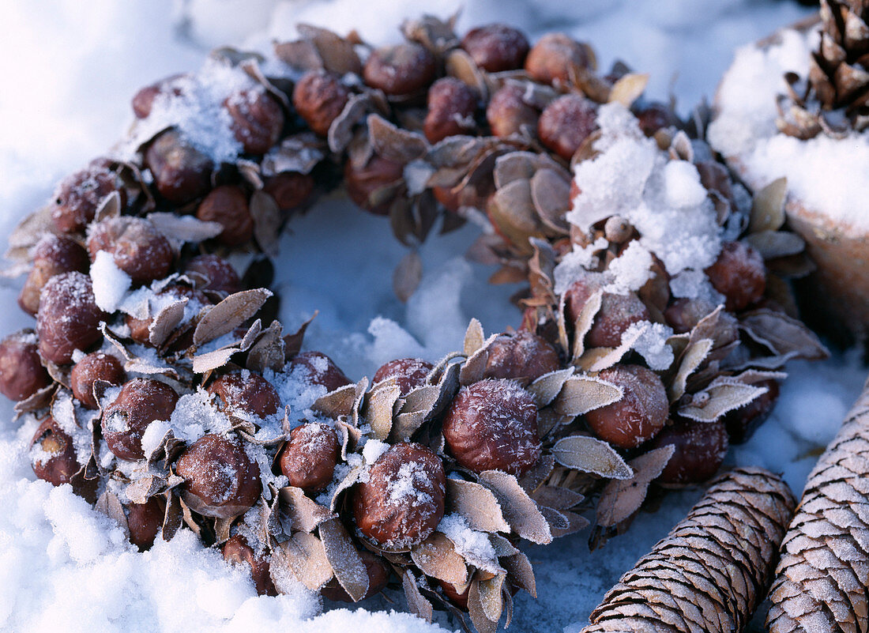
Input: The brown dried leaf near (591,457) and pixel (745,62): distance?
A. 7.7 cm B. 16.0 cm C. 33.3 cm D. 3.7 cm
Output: B.
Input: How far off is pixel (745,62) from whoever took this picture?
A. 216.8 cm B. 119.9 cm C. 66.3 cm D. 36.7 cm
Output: D.
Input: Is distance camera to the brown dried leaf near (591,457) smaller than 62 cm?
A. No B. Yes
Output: B.
